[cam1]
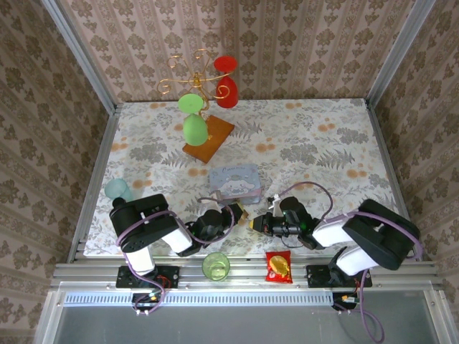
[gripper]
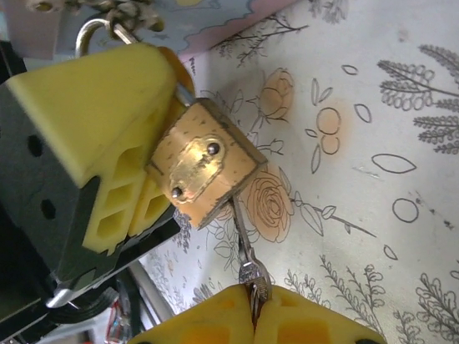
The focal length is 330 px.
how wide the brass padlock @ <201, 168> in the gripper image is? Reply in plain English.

2.8 centimeters or so.

